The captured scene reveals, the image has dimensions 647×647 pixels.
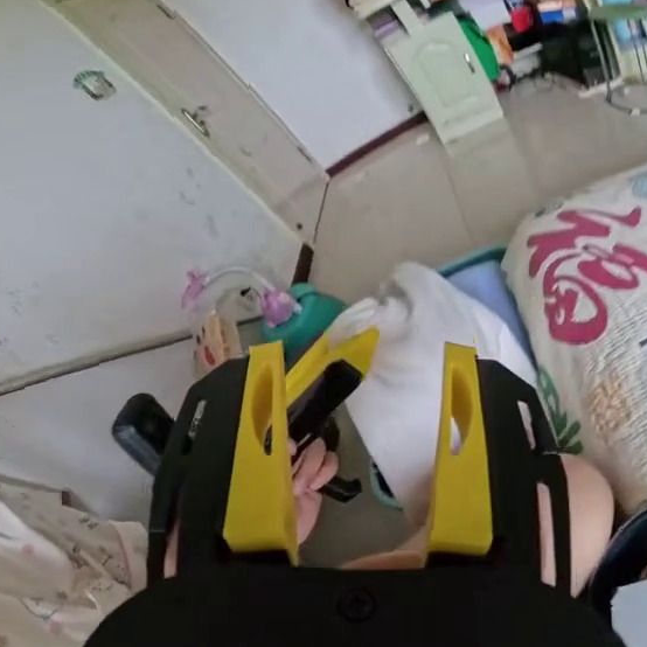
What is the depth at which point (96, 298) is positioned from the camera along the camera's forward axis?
111.5cm

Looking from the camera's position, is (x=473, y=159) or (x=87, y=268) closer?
(x=87, y=268)

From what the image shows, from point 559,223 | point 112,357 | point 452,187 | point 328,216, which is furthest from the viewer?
point 328,216

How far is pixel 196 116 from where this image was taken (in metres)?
2.002

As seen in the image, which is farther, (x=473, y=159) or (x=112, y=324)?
(x=473, y=159)

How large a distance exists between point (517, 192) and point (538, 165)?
0.258 metres

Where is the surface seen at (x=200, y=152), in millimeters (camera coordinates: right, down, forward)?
(-799, -1094, 1922)

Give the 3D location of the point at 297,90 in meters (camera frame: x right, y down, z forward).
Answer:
(-0.296, -2.204, 2.750)

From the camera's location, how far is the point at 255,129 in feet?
8.417

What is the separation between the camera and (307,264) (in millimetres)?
2463

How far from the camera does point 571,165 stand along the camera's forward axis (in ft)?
4.282

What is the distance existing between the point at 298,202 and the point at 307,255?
552 mm

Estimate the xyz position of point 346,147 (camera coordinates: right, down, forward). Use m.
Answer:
(0.198, -1.804, 3.164)

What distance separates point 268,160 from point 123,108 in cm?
127.0

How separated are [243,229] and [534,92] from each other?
7.939 feet

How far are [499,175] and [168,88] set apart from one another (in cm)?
218.8

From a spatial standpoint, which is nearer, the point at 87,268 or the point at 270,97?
the point at 87,268

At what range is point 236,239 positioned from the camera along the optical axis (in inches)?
76.08

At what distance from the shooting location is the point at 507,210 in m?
1.436

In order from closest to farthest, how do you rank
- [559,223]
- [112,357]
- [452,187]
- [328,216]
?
1. [559,223]
2. [112,357]
3. [452,187]
4. [328,216]

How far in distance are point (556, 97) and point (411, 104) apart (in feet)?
4.356

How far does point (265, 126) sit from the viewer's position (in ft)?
8.913

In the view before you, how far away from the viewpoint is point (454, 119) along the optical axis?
2.124 meters
